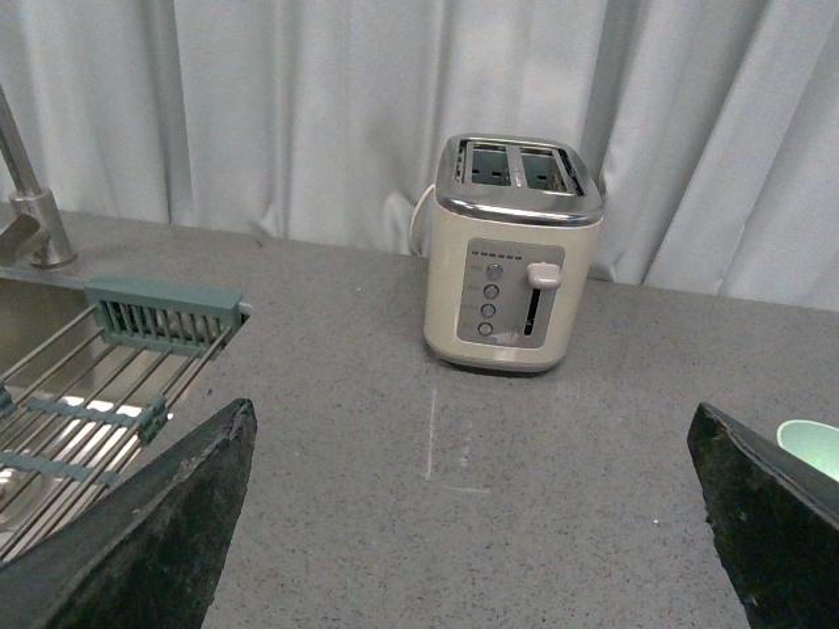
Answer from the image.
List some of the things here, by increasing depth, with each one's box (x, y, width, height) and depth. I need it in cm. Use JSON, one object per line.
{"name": "light green bowl", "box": [776, 419, 63, 62], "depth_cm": 43.0}
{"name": "cream toaster", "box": [423, 135, 180, 237], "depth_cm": 43.4}
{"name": "stainless steel sink", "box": [0, 278, 220, 283], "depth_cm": 55.5}
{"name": "white curtain", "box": [0, 0, 839, 311], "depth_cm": 60.1}
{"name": "metal faucet", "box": [0, 85, 76, 184], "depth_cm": 64.4}

